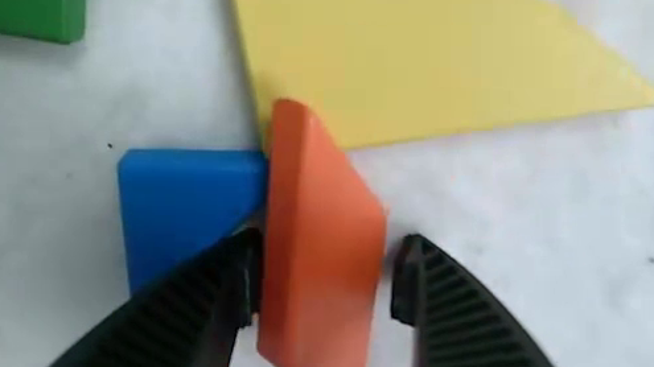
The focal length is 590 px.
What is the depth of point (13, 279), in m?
0.127
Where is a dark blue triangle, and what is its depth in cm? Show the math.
Position in the image: (185, 198)
Edges: (123, 222), (258, 209)
Size in pixels = sqrt((258 - 123)^2 + (222 - 209)^2) = 136 px
Real size: about 2.6 cm
Depth = focal length * real size / size in pixels = 590 * 2.6 / 136 = 11.3 cm
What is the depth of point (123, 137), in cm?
11.3
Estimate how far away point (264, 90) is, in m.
0.107
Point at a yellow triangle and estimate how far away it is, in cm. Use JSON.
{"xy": [377, 20], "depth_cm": 10.2}
